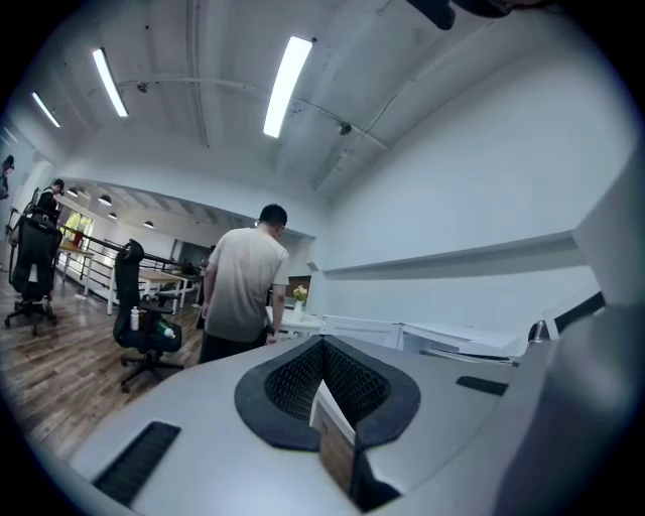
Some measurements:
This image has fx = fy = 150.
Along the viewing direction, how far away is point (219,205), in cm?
243.4 cm

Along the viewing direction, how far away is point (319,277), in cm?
303.6 cm

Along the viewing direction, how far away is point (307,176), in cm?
306.3 cm

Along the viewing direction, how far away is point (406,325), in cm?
59.8 cm

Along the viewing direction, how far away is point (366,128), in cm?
153.2 cm

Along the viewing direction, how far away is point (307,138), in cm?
206.6 cm

